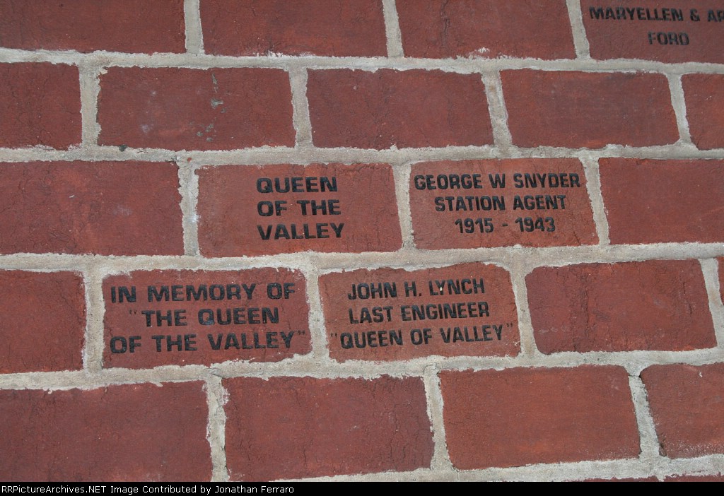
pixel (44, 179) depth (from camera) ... 109.2 cm.
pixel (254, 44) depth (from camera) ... 117.3 cm.
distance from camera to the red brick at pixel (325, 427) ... 108.1 cm.
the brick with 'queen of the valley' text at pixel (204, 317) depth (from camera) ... 108.5 cm.
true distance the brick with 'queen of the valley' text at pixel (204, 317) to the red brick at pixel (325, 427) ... 16.0 cm.
